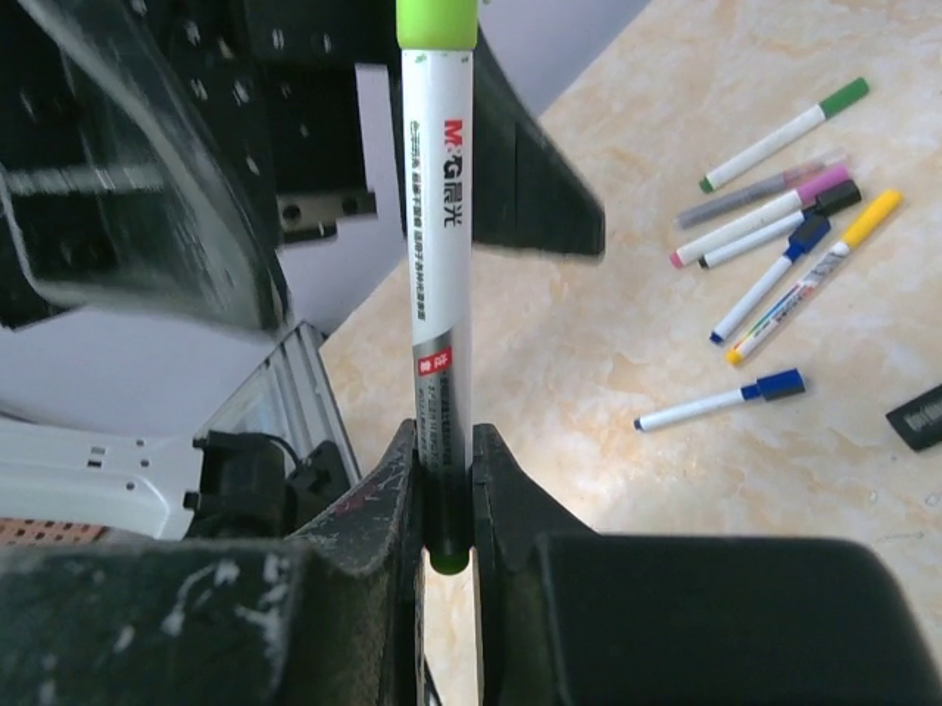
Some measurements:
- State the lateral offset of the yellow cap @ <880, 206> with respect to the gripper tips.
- 255 mm to the right, roughly.
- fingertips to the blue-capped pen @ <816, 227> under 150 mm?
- nope
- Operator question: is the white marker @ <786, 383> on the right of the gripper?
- yep
